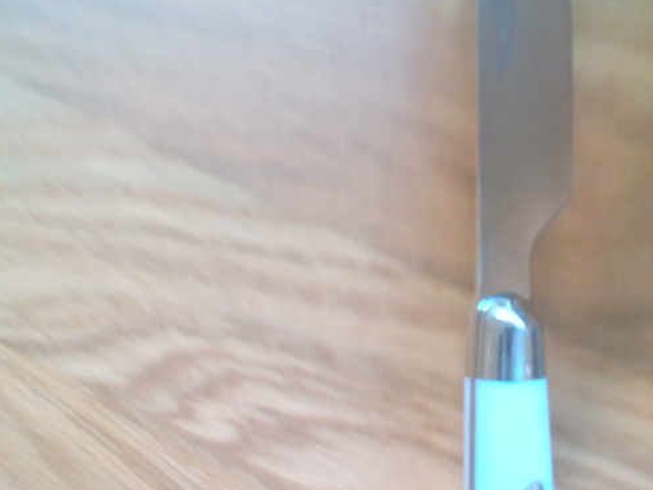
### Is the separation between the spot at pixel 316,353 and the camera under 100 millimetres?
no

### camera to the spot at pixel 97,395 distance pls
~169 millimetres

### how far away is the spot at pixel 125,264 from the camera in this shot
~169 millimetres

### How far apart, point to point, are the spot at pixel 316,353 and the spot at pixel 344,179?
~37 millimetres

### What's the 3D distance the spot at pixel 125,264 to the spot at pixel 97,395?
~28 millimetres

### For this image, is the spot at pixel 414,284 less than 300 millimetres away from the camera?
yes

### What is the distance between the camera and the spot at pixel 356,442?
~168 millimetres

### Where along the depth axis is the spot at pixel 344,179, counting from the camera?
~167 millimetres

